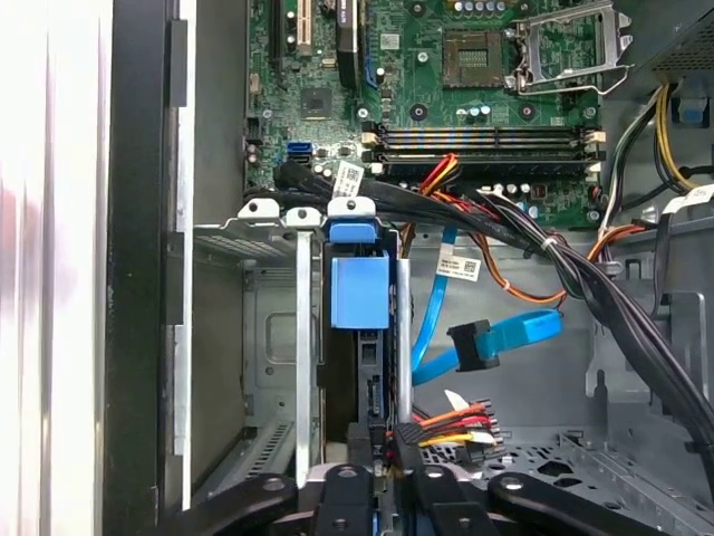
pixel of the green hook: No green hook visible.
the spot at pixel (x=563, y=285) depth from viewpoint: 23.9 centimeters.
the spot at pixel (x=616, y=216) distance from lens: 30.5 centimeters.
